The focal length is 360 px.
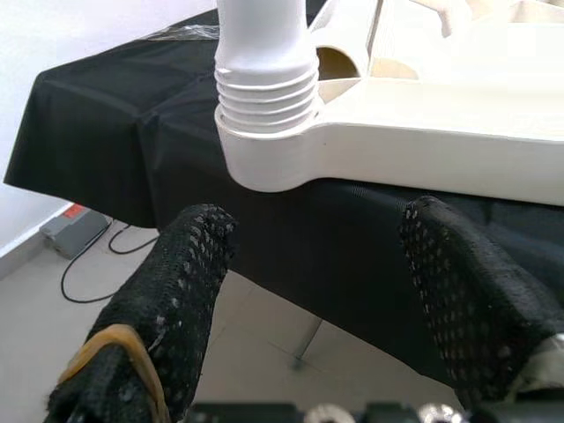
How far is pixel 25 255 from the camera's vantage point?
105.5 cm

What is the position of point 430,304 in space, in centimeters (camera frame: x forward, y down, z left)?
(8.0, 2.2, -3.4)

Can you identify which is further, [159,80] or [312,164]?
[159,80]

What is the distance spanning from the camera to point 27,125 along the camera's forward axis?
13.72 inches

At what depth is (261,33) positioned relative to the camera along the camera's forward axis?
143mm

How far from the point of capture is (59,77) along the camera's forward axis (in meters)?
0.331

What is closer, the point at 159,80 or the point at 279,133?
the point at 279,133

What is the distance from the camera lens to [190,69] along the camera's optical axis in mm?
345

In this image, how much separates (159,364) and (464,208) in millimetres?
176

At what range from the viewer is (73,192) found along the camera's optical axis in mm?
356

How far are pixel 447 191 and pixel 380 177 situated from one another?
3.8cm

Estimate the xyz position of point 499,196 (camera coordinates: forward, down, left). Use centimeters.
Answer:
(18.6, -0.6, -11.5)

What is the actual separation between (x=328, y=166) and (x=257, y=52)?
0.071 meters

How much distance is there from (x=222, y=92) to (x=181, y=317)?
0.407 feet

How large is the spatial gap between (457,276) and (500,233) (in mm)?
127

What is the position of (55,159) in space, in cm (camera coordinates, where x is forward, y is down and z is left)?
(35.0, -4.6, 22.4)

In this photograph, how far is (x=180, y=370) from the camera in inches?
2.51

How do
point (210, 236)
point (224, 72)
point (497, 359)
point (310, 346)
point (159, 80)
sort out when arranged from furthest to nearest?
point (310, 346), point (159, 80), point (224, 72), point (210, 236), point (497, 359)

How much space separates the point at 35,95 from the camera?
33.4 cm

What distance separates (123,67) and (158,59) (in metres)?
0.036

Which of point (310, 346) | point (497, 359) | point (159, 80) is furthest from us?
point (310, 346)

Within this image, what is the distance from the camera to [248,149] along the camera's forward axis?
176 mm

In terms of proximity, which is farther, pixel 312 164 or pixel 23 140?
pixel 23 140
